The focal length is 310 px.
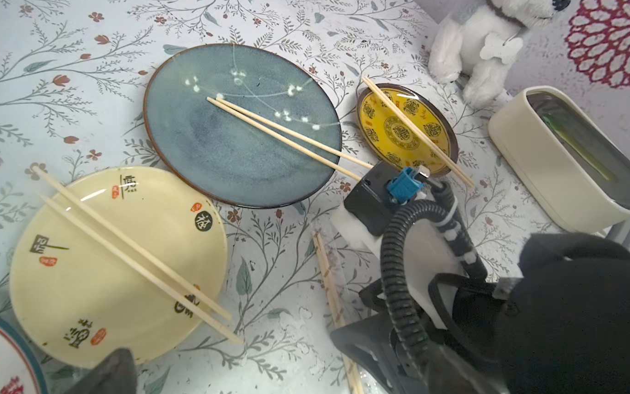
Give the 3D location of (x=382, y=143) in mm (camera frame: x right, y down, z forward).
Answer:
(88, -68, 421)

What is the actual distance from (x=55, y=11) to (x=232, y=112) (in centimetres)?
23.4

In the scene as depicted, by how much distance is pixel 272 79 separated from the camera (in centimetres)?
37.4

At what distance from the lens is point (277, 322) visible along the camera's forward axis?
0.26 metres

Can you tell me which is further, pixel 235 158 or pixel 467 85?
pixel 467 85

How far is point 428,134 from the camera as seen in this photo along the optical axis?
45.7 centimetres

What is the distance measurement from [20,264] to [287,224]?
20.5 centimetres

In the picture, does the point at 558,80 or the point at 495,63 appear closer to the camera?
the point at 495,63

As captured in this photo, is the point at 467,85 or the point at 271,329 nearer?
the point at 271,329

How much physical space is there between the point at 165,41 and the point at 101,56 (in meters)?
0.08

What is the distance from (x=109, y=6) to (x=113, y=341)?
1.197ft

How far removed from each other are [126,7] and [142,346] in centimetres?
37.4

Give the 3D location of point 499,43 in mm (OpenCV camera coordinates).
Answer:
(270, -213, 474)

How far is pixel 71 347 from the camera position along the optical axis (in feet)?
0.64

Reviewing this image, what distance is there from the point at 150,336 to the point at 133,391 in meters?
0.15

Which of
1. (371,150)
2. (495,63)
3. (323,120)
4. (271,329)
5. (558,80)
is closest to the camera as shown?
(271,329)

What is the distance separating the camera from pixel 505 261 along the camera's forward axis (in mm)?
391

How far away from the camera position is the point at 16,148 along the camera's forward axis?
244mm

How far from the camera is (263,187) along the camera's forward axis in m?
0.30

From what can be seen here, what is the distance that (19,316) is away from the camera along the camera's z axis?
0.18m

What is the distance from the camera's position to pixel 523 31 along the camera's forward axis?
0.46 metres

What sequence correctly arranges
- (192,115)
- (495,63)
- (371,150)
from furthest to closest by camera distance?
(495,63) > (371,150) > (192,115)

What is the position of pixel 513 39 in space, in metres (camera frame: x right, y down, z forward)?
(0.287, -0.216, 0.471)
